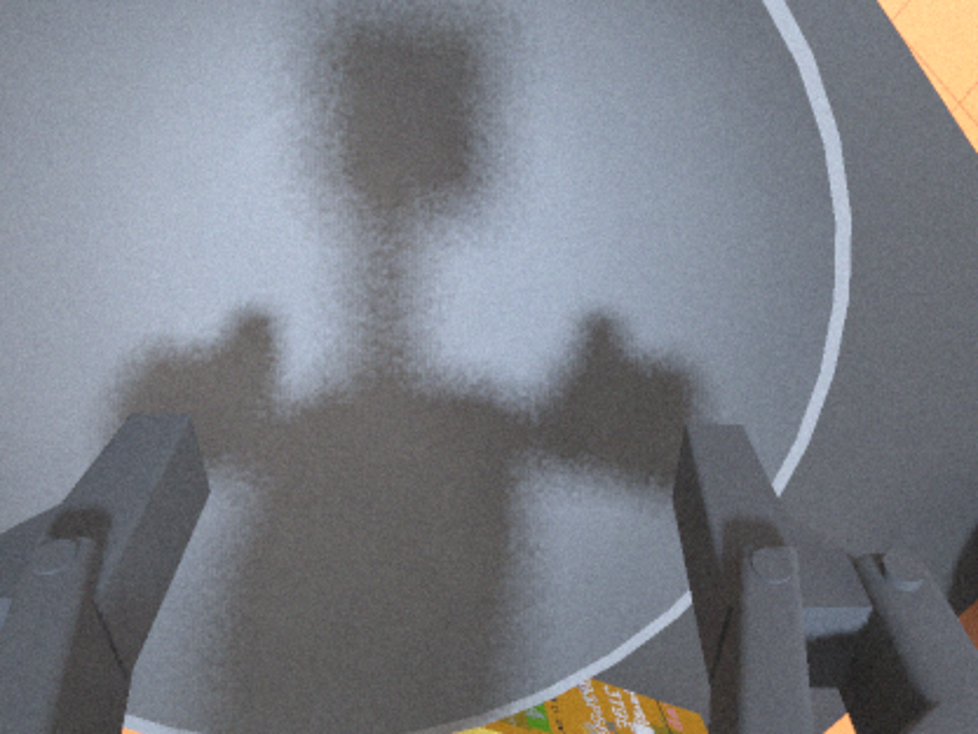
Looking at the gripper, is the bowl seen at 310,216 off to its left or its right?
Hmm, left.
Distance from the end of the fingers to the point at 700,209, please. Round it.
That's about 8cm.
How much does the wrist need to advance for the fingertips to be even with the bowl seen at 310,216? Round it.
Roughly 8cm.
